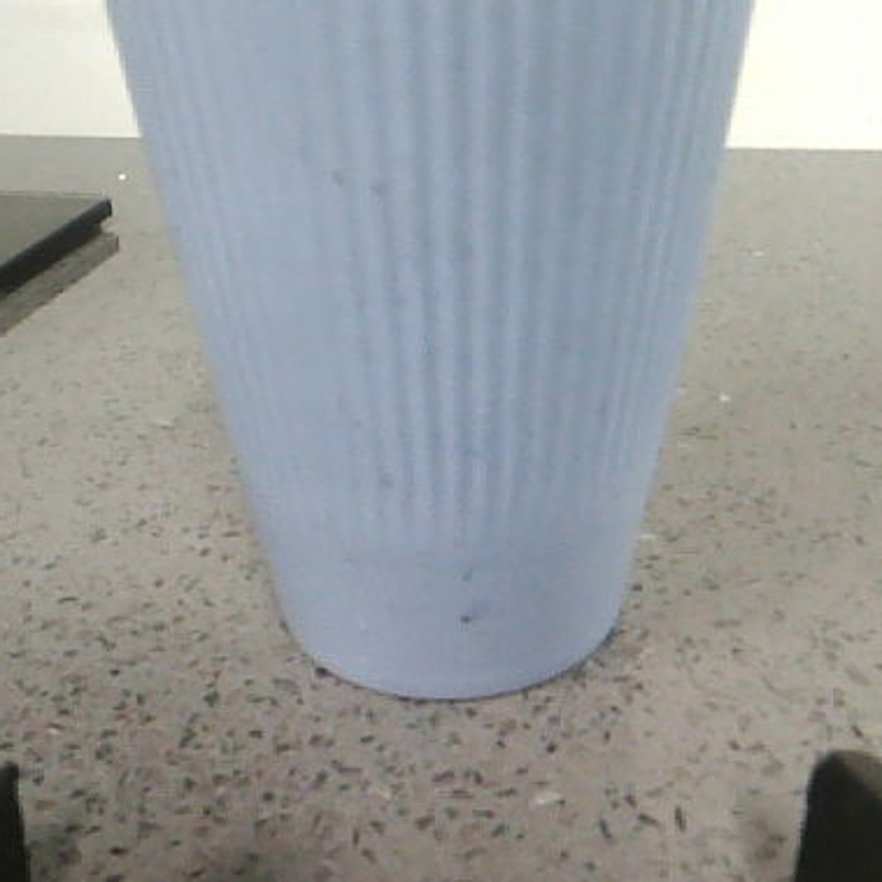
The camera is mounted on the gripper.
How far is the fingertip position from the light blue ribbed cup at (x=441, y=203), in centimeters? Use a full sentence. The gap between the jaw tips and the light blue ribbed cup at (x=441, y=203) is about 6.5 centimeters.
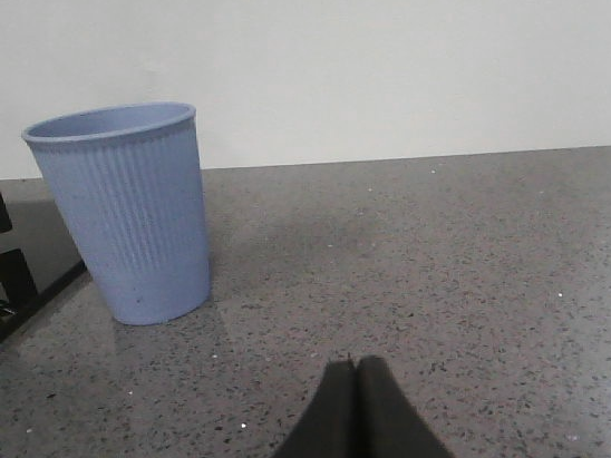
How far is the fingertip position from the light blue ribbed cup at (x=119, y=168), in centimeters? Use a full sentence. The gap between the jaw tips and the light blue ribbed cup at (x=119, y=168) is about 19.1 centimeters.
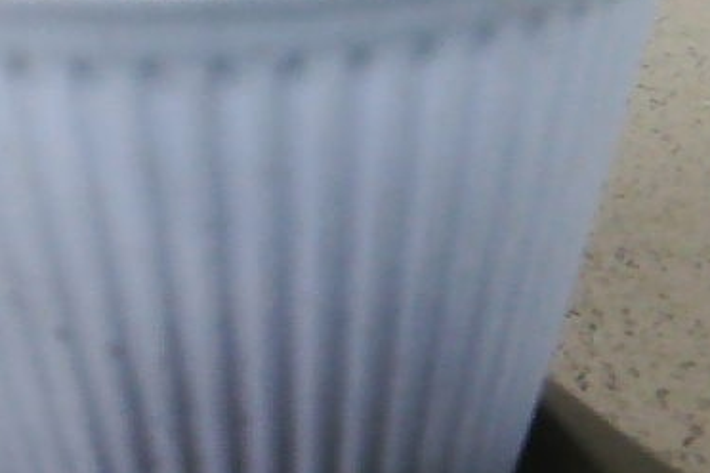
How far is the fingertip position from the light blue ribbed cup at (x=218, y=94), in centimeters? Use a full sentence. The gap between the jaw tips and the light blue ribbed cup at (x=218, y=94) is about 7.6 centimeters.
